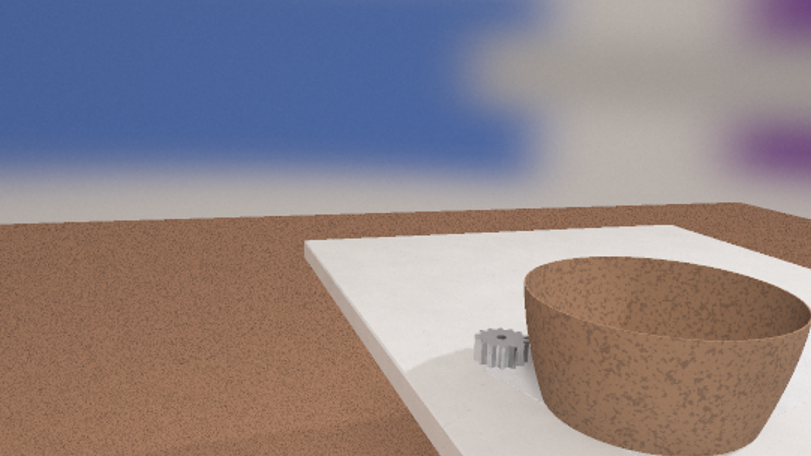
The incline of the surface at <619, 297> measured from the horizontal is 79 deg.
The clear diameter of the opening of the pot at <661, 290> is 221 mm.
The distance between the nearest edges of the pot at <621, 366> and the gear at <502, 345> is 21 mm.
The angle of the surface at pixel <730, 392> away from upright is 12 deg.
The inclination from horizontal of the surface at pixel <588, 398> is 75 deg.
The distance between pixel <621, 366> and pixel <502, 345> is 176 mm.
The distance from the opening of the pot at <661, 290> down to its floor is 96 mm.
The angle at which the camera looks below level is 12 deg.
